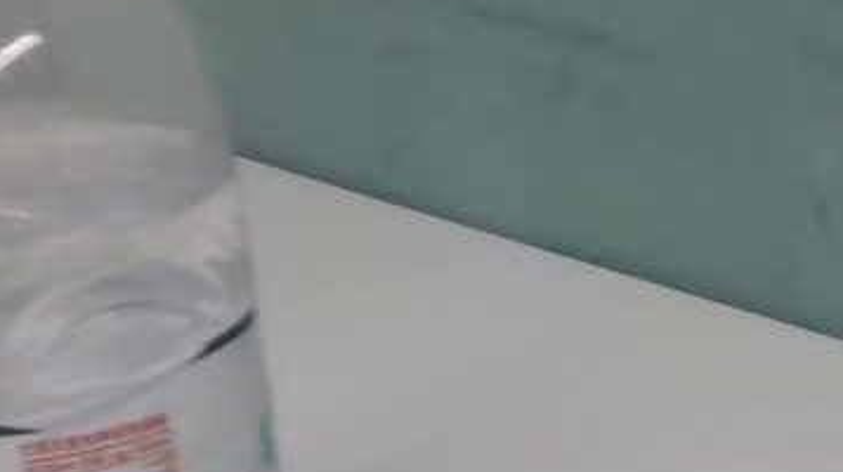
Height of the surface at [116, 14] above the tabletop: 18 cm
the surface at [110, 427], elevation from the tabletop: 12 cm
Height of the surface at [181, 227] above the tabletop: 15 cm
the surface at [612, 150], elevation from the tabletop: 5 cm
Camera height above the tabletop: 22 cm
